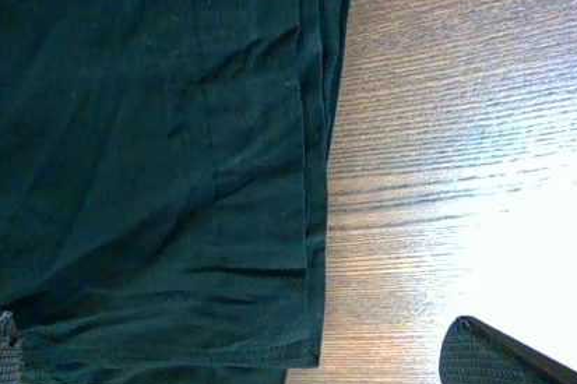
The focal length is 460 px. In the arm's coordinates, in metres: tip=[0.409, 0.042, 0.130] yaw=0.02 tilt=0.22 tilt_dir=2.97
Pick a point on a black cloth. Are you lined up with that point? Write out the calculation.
Black cloth: pixel (64, 76)
Going straight down, the gripper lands at: (294, 137)
Gap right in the picture ≈ -0.123 m
Gap up in the picture ≈ 0.024 m
Picture right, in the arm's axes = (cos(yaw), sin(yaw)) = (cos(0.02), sin(0.02)) = (1.000, 0.020)
Picture up, in the arm's axes = (-sin(yaw), cos(yaw)) = (-0.020, 1.000)
Move = gap right * picture right + gap up * picture up = -0.123 * (1.000, 0.020) + 0.024 * (-0.020, 1.000) = (-0.123, 0.022) m
Target = tip + move = (0.409, 0.042) + (-0.123, 0.022) = (0.286, 0.064) m
Length of the move = sqrt((-0.123)^2 + 0.022^2) = 0.125 m
Lined up (within 0.02 m)? 0.125 >= 0.02, so no
